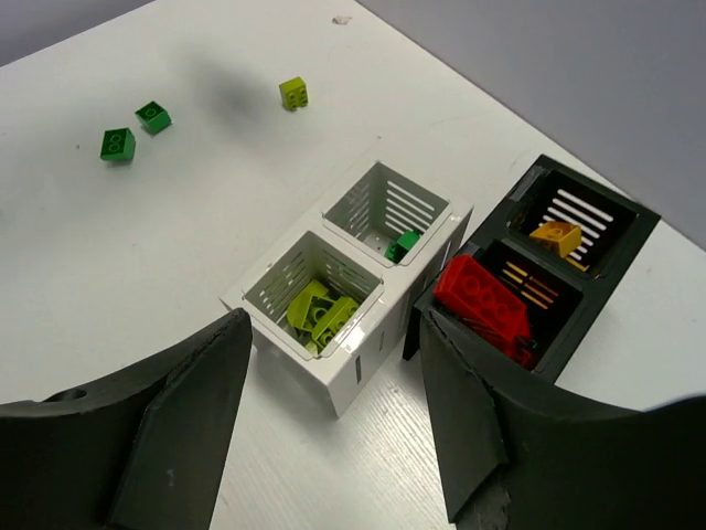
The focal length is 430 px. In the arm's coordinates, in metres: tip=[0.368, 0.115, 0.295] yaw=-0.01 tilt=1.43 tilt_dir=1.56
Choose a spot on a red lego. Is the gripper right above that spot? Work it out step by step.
Red lego: at (467, 287)
Spot straight below the gripper: (351, 448)
Offset right in the picture ≈ 0.083 m
Offset up in the picture ≈ 0.082 m
Picture right, in the arm's axes = (cos(yaw), sin(yaw)) = (cos(-0.01), sin(-0.01)) = (1.000, -0.010)
Picture up, in the arm's axes = (-sin(yaw), cos(yaw)) = (0.010, 1.000)
Move = offset right × picture right + offset up × picture up = 0.083 × (1.000, -0.010) + 0.082 × (0.010, 1.000) = (0.084, 0.081) m
Target = tip + move = (0.368, 0.115) + (0.084, 0.081) = (0.452, 0.196) m
Distance to move = √(0.084² + 0.081²) = 0.117 m
Lined up (within 0.02 m)? 0.117 ≥ 0.02, so no
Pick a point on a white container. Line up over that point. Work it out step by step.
White container: at (334, 245)
Spot straight below the gripper: (351, 448)
Offset right in the picture ≈ -0.010 m
Offset up in the picture ≈ 0.129 m
Picture right, in the arm's axes = (cos(yaw), sin(yaw)) = (cos(-0.01), sin(-0.01)) = (1.000, -0.010)
Picture up, in the arm's axes = (-sin(yaw), cos(yaw)) = (0.010, 1.000)
Move = offset right × picture right + offset up × picture up = -0.010 × (1.000, -0.010) + 0.129 × (0.010, 1.000) = (-0.009, 0.129) m
Target = tip + move = (0.368, 0.115) + (-0.009, 0.129) = (0.359, 0.244) m
Distance to move = √((-0.009)² + 0.129²) = 0.129 m
Lined up before moving (within 0.02 m)? 0.129 ≥ 0.02, so no
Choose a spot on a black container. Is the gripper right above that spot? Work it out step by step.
Black container: at (565, 293)
Spot straight below the gripper: (351, 448)
Offset right in the picture ≈ 0.164 m
Offset up in the picture ≈ 0.091 m
Picture right, in the arm's axes = (cos(yaw), sin(yaw)) = (cos(-0.01), sin(-0.01)) = (1.000, -0.010)
Picture up, in the arm's axes = (-sin(yaw), cos(yaw)) = (0.010, 1.000)
Move = offset right × picture right + offset up × picture up = 0.164 × (1.000, -0.010) + 0.091 × (0.010, 1.000) = (0.165, 0.089) m
Target = tip + move = (0.368, 0.115) + (0.165, 0.089) = (0.533, 0.204) m
Distance to move = √(0.165² + 0.089²) = 0.187 m
Lined up (within 0.02 m)? 0.187 ≥ 0.02, so no
